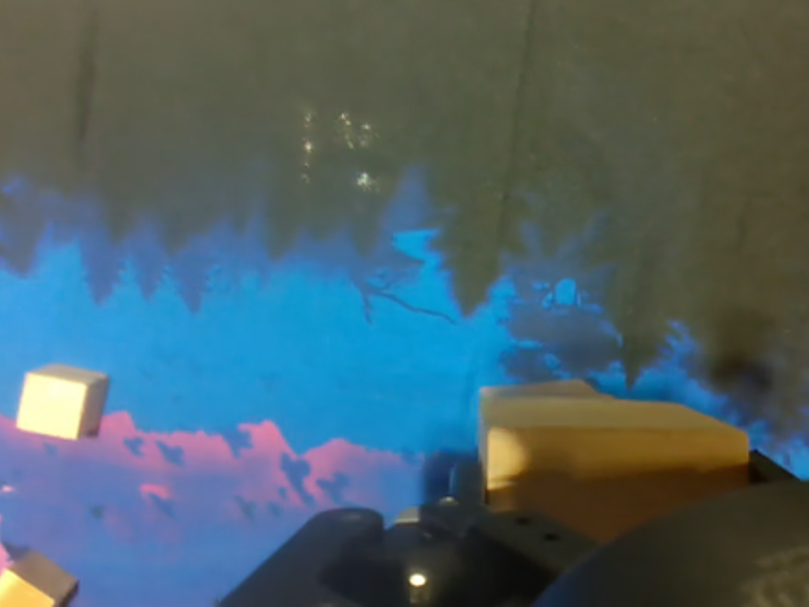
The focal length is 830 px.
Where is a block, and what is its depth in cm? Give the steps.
Position in the image: (63, 392)
Endpoints: (55, 437), (69, 366)
Size in pixels = sqrt((69 - 55)^2 + (437 - 366)^2) = 72 px
Real size ≈ 3.5 cm
Depth = focal length * real size / size in pixels = 830 * 3.5 / 72 = 40.3 cm
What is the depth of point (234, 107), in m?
0.443
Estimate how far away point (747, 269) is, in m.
0.462
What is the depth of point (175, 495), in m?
0.447
